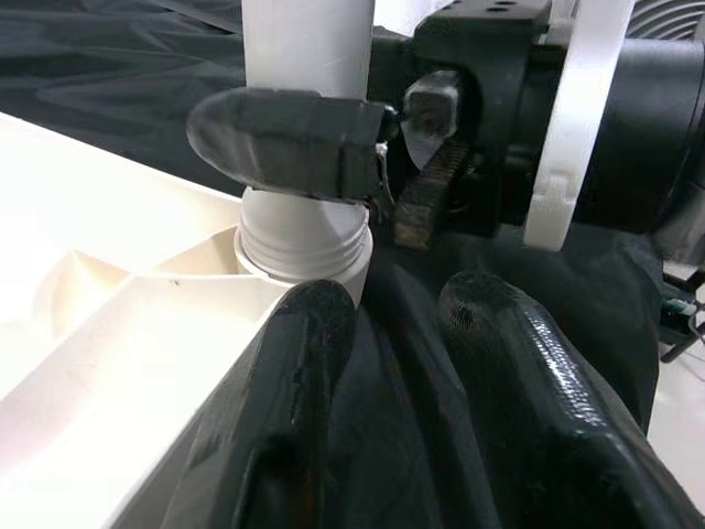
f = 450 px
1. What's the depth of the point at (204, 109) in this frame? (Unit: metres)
0.112
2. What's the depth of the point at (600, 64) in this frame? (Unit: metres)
0.084
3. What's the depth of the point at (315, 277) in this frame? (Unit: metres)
0.155
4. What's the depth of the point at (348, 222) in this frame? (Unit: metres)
0.152
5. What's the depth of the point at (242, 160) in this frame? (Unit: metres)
0.111
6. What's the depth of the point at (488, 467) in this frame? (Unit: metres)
0.073
